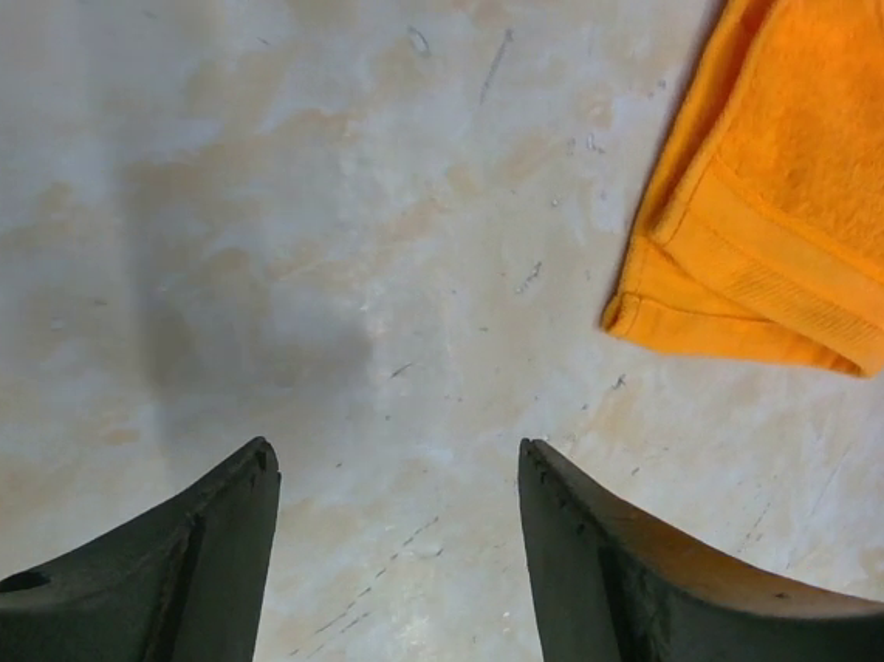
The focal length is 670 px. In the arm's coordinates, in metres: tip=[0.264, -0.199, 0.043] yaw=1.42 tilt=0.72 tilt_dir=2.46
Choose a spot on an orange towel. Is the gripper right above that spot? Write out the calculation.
Orange towel: pixel (802, 215)
Where the gripper would land: (347, 414)
Gap right in the picture ≈ 0.149 m
Gap up in the picture ≈ 0.051 m
Picture right, in the arm's axes = (cos(yaw), sin(yaw)) = (cos(1.42), sin(1.42)) = (0.150, 0.989)
Picture up, in the arm's axes = (-sin(yaw), cos(yaw)) = (-0.989, 0.150)
Move = gap right × picture right + gap up × picture up = 0.149 × (0.150, 0.989) + 0.051 × (-0.989, 0.150) = (-0.028, 0.155) m
Target = tip + move = (0.264, -0.199) + (-0.028, 0.155) = (0.236, -0.044) m
Length of the move = √((-0.028)² + 0.155²) = 0.158 m
Lined up (within 0.02 m)? 0.158 ≥ 0.02, so no
